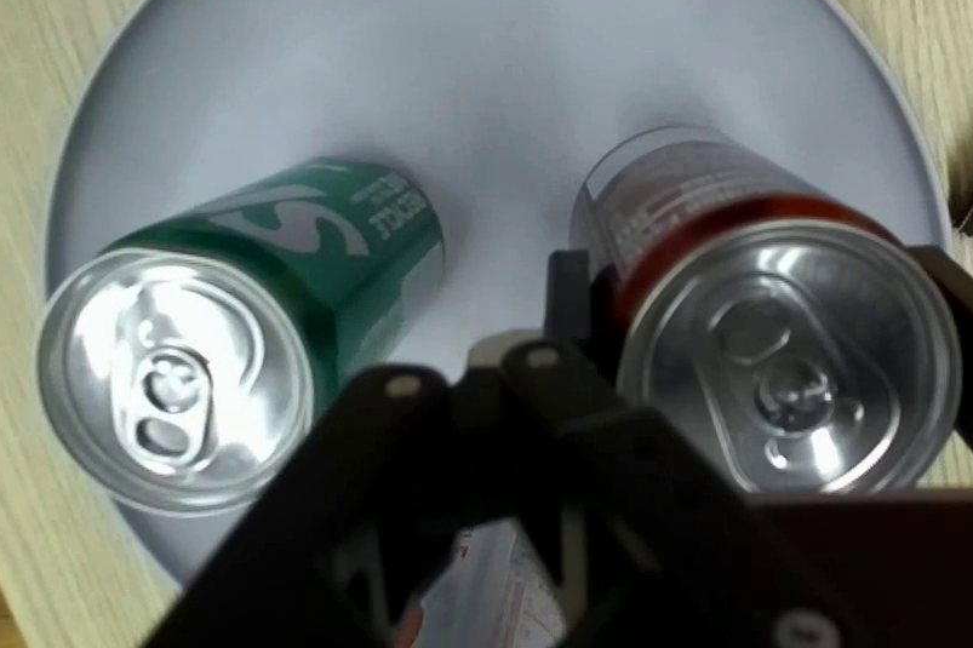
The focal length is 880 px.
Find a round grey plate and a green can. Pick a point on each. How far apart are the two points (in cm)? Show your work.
Round grey plate: pixel (482, 7), depth ~ 25.1 cm
Green can: pixel (223, 316), depth ~ 16.0 cm
Difference in the image plane ~ 8.4 cm
Depth difference = 25.1 - 16.0 = 9.1 cm
Straight-line distance = sqrt(difference in the image plane**2 + depth difference**2) = sqrt(8.4**2 + 9.1**2) = 12.4 cm
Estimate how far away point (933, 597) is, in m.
0.08
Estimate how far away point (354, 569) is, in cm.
9.2
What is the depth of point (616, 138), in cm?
25.7
